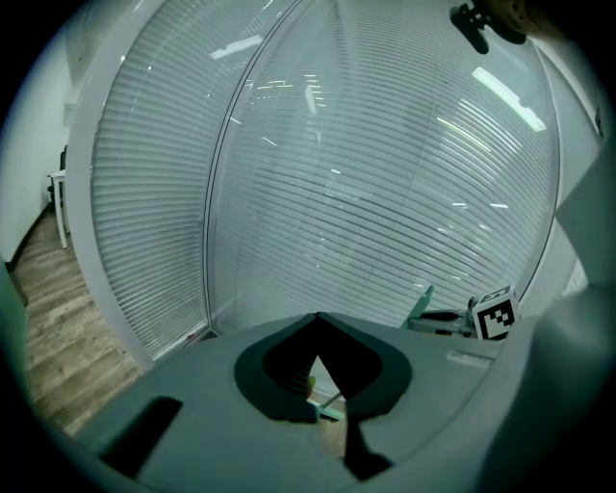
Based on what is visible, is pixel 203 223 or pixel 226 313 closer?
pixel 203 223

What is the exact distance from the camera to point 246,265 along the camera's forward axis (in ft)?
1.71

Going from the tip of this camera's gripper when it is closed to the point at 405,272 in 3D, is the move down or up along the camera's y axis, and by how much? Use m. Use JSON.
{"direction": "down", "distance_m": 0.028}

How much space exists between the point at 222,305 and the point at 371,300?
2.232 ft

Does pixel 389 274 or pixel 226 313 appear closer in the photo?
pixel 389 274

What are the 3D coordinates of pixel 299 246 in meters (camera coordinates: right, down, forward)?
(-0.043, 0.007, 0.448)

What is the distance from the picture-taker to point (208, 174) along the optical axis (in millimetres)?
455

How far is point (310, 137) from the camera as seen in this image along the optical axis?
36.8 cm

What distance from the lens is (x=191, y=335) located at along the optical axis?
0.58 metres

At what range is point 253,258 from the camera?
50.6 centimetres

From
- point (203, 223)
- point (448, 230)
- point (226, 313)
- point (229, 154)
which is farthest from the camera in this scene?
point (226, 313)

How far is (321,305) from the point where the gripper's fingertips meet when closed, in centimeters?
39.9

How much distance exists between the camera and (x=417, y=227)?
34.2 centimetres

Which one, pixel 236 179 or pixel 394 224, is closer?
pixel 394 224

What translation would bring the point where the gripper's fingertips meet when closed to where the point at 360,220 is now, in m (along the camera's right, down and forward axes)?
(0.121, -0.116, 0.273)

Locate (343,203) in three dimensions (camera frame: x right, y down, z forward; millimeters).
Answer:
(82, -111, 386)

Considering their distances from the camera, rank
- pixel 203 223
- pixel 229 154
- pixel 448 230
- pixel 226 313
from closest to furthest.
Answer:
1. pixel 448 230
2. pixel 229 154
3. pixel 203 223
4. pixel 226 313

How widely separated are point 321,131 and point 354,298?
0.52m

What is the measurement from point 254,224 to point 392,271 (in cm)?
46.4

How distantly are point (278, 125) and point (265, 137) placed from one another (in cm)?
5.8

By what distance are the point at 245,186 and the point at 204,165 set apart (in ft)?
0.64

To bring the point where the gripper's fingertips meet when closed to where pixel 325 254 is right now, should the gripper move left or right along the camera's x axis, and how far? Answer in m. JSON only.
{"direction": "right", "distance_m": 0.029}

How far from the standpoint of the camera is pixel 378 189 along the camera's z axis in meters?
0.35

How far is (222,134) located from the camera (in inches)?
16.14

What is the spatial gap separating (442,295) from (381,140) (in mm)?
493

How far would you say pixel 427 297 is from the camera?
21.8 centimetres

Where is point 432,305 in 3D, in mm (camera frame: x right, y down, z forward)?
(381, 198, 365)
